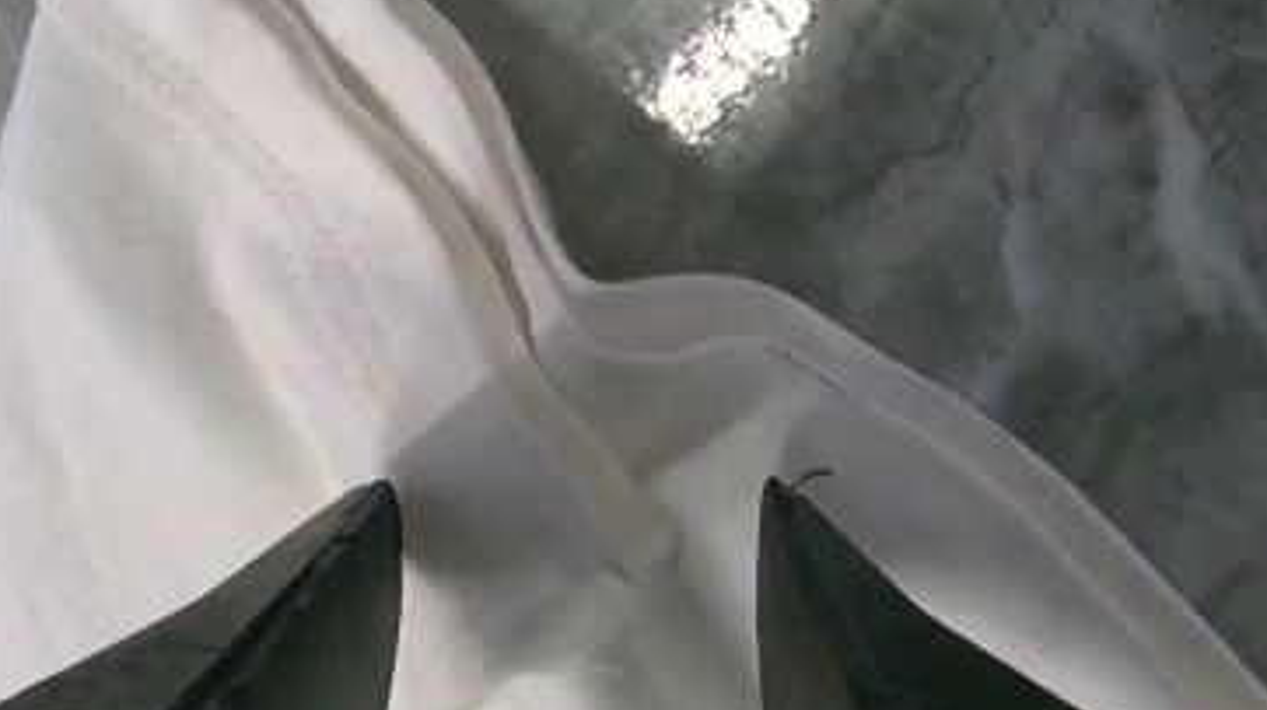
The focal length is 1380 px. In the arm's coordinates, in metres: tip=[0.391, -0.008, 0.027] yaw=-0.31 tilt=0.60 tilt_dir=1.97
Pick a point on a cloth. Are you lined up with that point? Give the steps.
Cloth: at (264, 278)
Going straight down, the gripper lands at: (581, 520)
Offset right in the picture ≈ -0.040 m
Offset up in the picture ≈ 0.022 m
Picture right, in the arm's axes = (cos(yaw), sin(yaw)) = (cos(-0.31), sin(-0.31)) = (0.952, -0.305)
Picture up, in the arm's axes = (-sin(yaw), cos(yaw)) = (0.305, 0.952)
Move = offset right · picture right + offset up · picture up = -0.040 · (0.952, -0.305) + 0.022 · (0.305, 0.952) = (-0.031, 0.033) m
Goal = tip + move = (0.391, -0.008) + (-0.031, 0.033) = (0.360, 0.025) m
Length of the move = √((-0.031)² + 0.033²) = 0.045 m
Lined up (within 0.02 m)? 0.045 ≥ 0.02, so no
